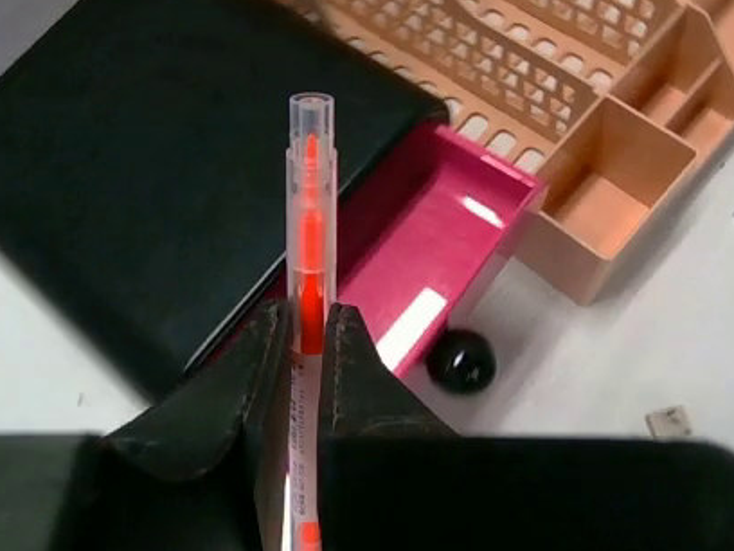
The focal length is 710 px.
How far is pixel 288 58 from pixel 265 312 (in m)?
0.22

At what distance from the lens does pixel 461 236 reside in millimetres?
339

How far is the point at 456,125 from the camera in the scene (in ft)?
1.66

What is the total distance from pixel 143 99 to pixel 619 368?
0.32 m

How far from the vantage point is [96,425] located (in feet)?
1.55

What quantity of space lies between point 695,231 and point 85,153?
37.1cm

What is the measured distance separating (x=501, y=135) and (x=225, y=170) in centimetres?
25.4

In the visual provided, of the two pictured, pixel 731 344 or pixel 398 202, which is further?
pixel 731 344

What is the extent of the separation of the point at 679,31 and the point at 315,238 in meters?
0.39

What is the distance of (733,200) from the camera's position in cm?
46.4

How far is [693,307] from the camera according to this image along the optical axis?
0.45 m

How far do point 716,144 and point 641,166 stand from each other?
0.151 feet

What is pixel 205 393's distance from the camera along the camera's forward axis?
0.10 meters

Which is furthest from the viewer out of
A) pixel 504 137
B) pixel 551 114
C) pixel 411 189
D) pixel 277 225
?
pixel 504 137

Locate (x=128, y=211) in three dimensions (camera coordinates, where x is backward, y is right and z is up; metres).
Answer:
(-0.313, -0.107, 0.029)

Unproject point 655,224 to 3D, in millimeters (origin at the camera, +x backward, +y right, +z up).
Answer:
(-466, 188, 34)

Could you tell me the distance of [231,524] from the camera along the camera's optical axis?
2.43 inches

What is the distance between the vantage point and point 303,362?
0.439 feet

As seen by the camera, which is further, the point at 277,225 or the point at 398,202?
the point at 398,202

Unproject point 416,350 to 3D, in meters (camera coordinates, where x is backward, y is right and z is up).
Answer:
(-0.284, 0.019, -0.029)

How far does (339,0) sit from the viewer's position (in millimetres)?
542

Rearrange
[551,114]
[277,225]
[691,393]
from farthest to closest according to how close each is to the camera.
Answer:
[551,114] → [691,393] → [277,225]

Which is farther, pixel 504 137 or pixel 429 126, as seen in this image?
pixel 504 137
